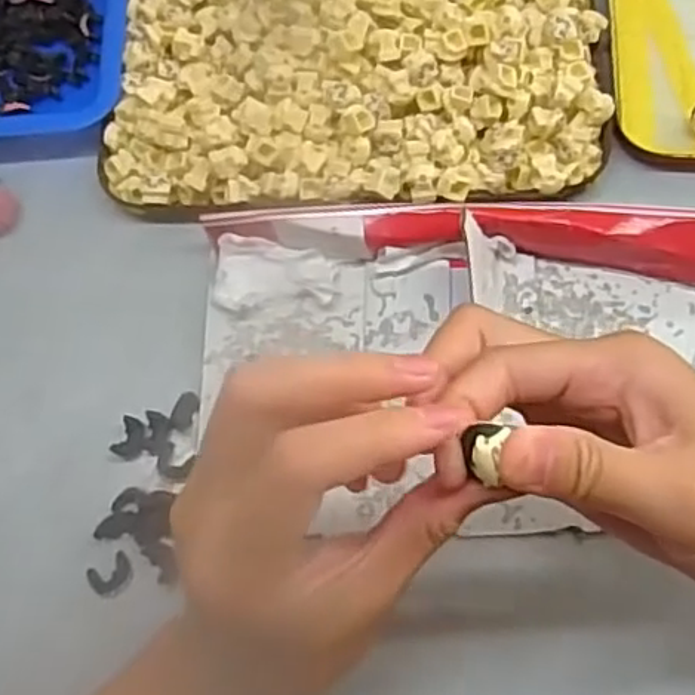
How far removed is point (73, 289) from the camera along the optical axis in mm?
394

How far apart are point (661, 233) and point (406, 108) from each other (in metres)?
0.130

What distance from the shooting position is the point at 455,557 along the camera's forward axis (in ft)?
1.100

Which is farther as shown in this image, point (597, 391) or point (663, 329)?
point (663, 329)

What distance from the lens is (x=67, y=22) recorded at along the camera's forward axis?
423 mm

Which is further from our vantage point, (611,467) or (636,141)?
(636,141)

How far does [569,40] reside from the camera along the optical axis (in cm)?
36.8

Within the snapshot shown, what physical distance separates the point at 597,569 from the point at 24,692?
22.2 cm

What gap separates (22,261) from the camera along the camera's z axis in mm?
400

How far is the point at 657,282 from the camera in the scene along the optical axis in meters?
0.358

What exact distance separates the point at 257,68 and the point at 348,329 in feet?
0.435

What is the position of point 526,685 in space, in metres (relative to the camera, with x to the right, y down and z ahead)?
(0.066, 0.122, 0.320)

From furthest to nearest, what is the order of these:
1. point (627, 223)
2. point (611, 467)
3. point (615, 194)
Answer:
point (615, 194) > point (627, 223) > point (611, 467)

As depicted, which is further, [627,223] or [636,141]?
[636,141]

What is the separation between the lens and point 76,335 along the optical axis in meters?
0.388

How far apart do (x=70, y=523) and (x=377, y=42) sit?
0.810 feet

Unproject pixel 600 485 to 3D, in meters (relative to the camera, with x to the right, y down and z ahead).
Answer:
(0.068, 0.036, 0.224)

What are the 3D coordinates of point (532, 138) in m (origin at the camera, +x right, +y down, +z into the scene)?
(0.086, -0.097, 0.372)

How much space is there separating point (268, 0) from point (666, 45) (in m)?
0.200

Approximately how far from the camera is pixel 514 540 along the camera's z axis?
336 mm

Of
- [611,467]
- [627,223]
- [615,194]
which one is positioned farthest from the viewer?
[615,194]

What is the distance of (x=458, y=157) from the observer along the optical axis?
367mm

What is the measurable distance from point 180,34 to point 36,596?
25.5 cm
